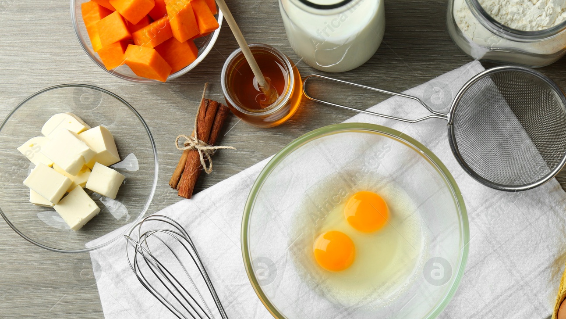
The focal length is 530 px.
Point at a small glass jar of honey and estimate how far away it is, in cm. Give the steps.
Position in the image: (252, 91)
Endpoints: (228, 58), (294, 113)
Size in pixels = √((294 − 228)² + (113 − 58)²) = 86 px
True size ≈ 6.7 cm
Depth = focal length × true size ÷ size in pixels = 530 × 6.7 ÷ 86 = 41.3 cm
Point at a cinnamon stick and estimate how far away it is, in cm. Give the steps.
Position in the image: (185, 153)
Endpoints: (172, 186), (209, 84)
Size in pixels = √((209 − 172)² + (186 − 84)²) = 109 px
True size ≈ 8.6 cm
Depth = focal length × true size ÷ size in pixels = 530 × 8.6 ÷ 109 = 41.8 cm
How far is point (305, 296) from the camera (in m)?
0.392
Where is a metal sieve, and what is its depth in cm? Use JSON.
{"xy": [502, 127], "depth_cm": 42.3}
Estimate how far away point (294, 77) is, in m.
0.416
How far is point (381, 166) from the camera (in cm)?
40.5
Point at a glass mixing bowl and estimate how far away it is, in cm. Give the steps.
Position in the image: (306, 211)
Endpoints: (266, 165), (443, 308)
Size in pixels = √((443 − 266)² + (308 − 165)²) = 228 px
True size ≈ 16.9 cm
Depth = focal length × true size ÷ size in pixels = 530 × 16.9 ÷ 228 = 39.3 cm
